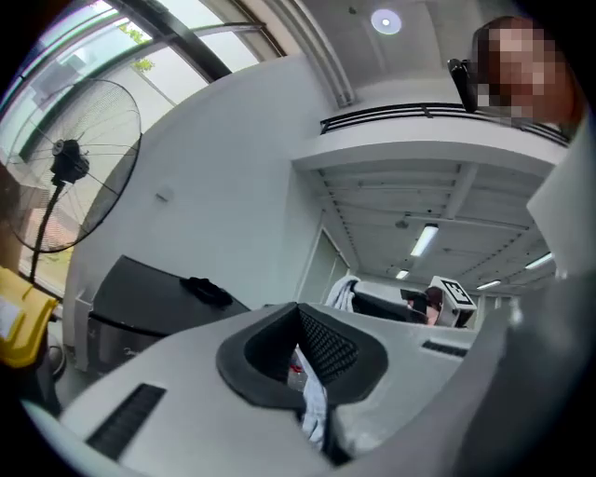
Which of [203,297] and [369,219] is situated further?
[369,219]

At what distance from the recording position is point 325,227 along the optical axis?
2818mm

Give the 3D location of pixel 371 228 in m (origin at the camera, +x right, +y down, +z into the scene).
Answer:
(1.610, -0.179, 2.822)

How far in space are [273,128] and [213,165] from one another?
847mm

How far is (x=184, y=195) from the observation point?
31.17 inches

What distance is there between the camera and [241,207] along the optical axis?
1.176m

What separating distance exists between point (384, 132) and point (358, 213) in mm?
1637

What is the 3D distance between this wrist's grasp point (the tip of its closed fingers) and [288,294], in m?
1.961

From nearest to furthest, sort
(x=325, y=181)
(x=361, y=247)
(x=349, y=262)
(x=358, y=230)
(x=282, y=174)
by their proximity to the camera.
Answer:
(x=282, y=174), (x=325, y=181), (x=358, y=230), (x=361, y=247), (x=349, y=262)

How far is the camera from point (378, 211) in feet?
7.354

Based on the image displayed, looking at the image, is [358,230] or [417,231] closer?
[417,231]

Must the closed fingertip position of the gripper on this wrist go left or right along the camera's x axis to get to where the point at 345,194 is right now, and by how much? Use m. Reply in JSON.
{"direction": "right", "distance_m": 0.811}

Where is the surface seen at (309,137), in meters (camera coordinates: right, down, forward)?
(0.205, -1.507, 1.871)

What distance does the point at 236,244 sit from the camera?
1.177 meters

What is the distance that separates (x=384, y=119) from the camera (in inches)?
55.52

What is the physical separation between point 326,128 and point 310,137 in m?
0.365

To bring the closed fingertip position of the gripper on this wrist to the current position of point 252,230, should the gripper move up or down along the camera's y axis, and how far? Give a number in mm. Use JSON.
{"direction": "up", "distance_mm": 115}

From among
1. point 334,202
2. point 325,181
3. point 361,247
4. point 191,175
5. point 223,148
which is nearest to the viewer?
point 191,175

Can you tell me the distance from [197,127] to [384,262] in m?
5.237

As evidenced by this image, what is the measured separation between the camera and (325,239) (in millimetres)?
3064

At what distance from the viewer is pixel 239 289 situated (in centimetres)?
124.8

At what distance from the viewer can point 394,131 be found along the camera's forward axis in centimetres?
99.5

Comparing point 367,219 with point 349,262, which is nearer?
point 367,219

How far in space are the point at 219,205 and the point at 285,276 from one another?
119.1 centimetres

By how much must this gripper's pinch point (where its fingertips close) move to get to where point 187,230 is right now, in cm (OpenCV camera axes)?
(-75.8, -9.8, 72.9)

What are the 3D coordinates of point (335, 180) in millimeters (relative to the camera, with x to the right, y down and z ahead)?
(598, -859, 2007)

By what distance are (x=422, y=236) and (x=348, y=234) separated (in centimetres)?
175.4
